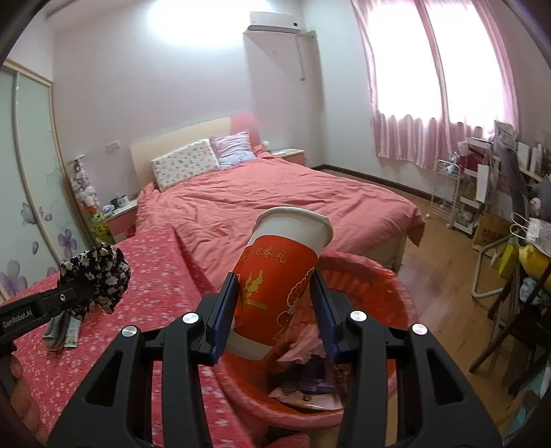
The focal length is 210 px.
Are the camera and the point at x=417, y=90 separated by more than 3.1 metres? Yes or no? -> No.
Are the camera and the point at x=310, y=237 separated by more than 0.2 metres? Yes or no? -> No.
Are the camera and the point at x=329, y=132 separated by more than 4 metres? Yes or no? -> No.
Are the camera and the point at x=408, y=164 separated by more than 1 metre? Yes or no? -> Yes.
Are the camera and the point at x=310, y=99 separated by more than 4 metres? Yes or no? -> No.
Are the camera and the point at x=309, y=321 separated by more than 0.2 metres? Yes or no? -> Yes.
